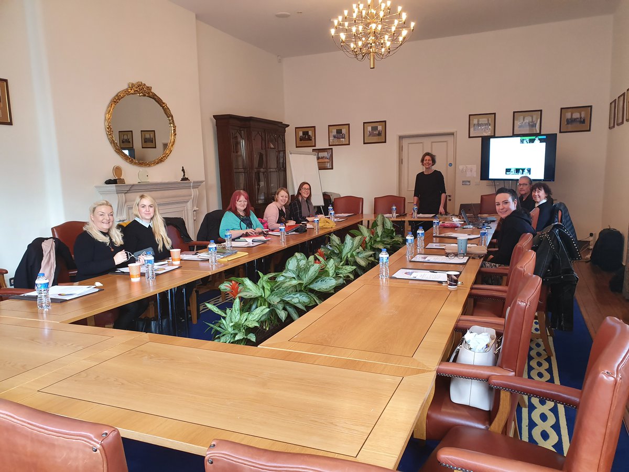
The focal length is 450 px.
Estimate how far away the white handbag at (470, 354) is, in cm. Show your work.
Edge pixels: (475, 326), (470, 406)
Actual size ≈ 30.5 cm
Size in pixels = √((475 - 470)² + (406 - 326)²) = 80 px
Distance from the camera = focal length · actual size / size in pixels = 450 · 30.5 / 80 = 171.6 cm
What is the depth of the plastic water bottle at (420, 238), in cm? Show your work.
Edge pixels: (420, 226), (420, 253)
Actual size ≈ 22.9 cm
Size in pixels = 253 - 226 = 27 px
Distance from the camera = focal length · actual size / size in pixels = 450 · 22.9 / 27 = 381.7 cm
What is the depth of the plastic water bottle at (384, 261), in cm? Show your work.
Edge pixels: (384, 248), (384, 279)
Actual size ≈ 18.9 cm
Size in pixels = 279 - 248 = 31 px
Distance from the camera = focal length · actual size / size in pixels = 450 · 18.9 / 31 = 274.4 cm
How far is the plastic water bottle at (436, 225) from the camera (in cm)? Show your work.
Edge pixels: (436, 216), (436, 236)
Actual size ≈ 21.0 cm
Size in pixels = 236 - 216 = 20 px
Distance from the camera = focal length · actual size / size in pixels = 450 · 21.0 / 20 = 472.5 cm
